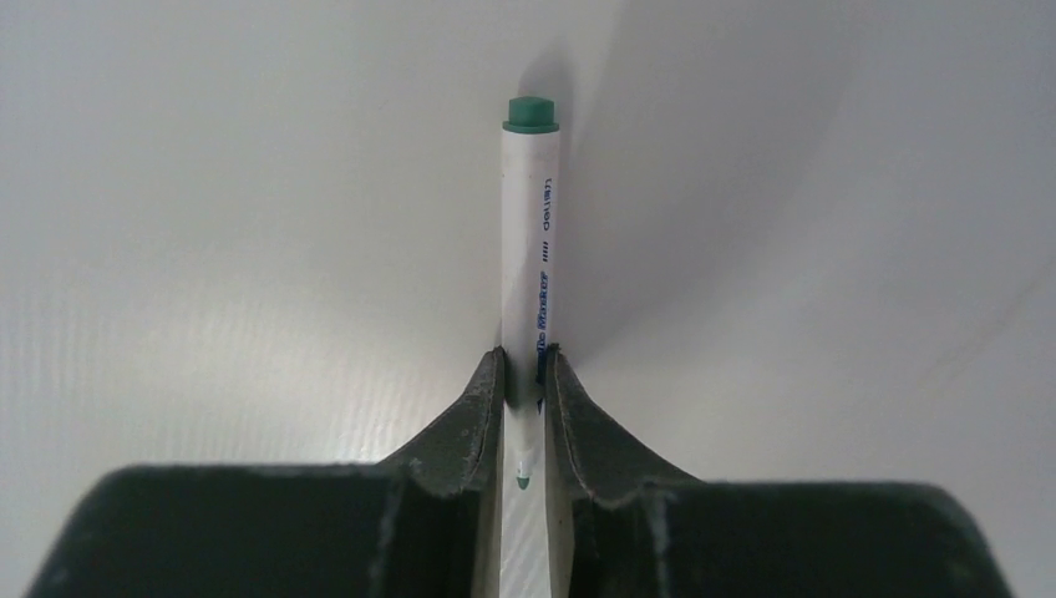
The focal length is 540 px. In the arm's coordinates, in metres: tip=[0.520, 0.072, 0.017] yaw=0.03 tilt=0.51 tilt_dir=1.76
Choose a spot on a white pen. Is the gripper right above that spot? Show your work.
White pen: pixel (529, 130)
Spot straight below the gripper: (527, 356)
Gap right in the image ~ 0.001 m
Gap up in the image ~ 0.062 m
Image right, in the arm's axes = (cos(yaw), sin(yaw)) = (cos(0.03), sin(0.03)) = (1.000, 0.030)
Image up, in the arm's axes = (-sin(yaw), cos(yaw)) = (-0.030, 1.000)
Move = gap right * image right + gap up * image up = 0.001 * (1.000, 0.030) + 0.062 * (-0.030, 1.000) = (-0.001, 0.062) m
Target = tip + move = (0.520, 0.072) + (-0.001, 0.062) = (0.519, 0.134) m
Length of the move = sqrt((-0.001)**2 + 0.062**2) = 0.062 m
Lined up (within 0.02 m)? 0.062 >= 0.02, so no
